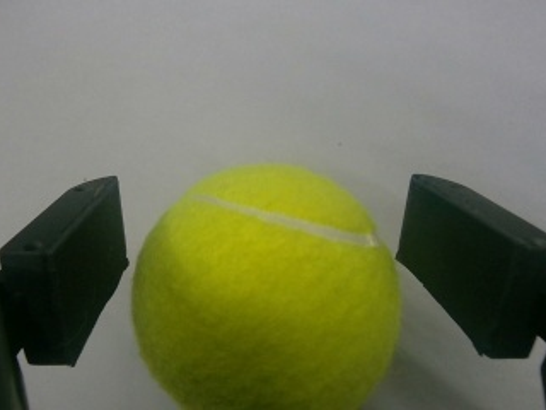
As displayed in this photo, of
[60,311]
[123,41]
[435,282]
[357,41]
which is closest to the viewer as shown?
[60,311]

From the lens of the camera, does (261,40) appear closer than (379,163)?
No

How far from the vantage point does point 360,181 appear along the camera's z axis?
140 mm

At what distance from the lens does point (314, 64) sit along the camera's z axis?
0.17 m

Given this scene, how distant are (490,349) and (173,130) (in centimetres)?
13.6

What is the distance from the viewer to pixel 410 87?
0.15 meters

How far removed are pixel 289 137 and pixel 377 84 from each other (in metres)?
0.04

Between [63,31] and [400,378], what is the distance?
241 millimetres

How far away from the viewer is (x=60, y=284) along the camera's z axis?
0.07m

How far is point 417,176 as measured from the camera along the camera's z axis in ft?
0.33

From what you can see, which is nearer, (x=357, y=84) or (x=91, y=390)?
(x=91, y=390)

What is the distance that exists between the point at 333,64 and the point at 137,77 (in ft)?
0.31

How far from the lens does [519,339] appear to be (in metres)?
0.08

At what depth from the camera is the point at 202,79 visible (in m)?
0.17

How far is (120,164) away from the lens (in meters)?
0.16

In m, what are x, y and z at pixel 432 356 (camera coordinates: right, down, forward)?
(0.047, 0.045, 0.114)

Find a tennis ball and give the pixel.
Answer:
[267, 286]

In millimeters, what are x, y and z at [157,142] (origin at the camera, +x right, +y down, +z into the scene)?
(-51, -28, 160)
